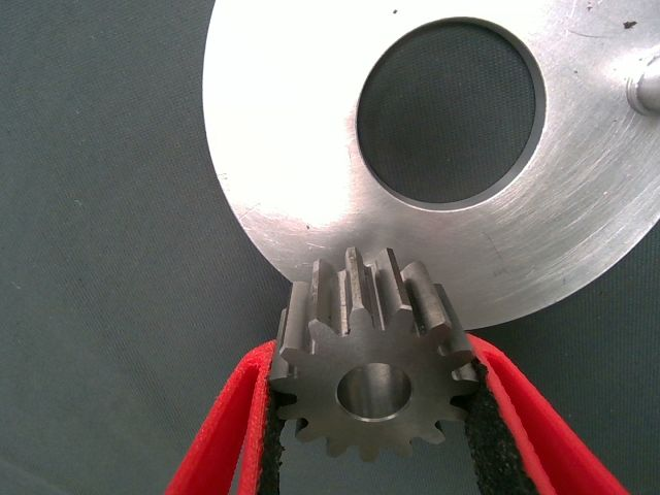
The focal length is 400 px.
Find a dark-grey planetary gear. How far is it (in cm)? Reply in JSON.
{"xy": [369, 361], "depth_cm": 7.6}
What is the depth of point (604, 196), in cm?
11.2
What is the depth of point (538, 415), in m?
0.070
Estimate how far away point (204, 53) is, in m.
0.111
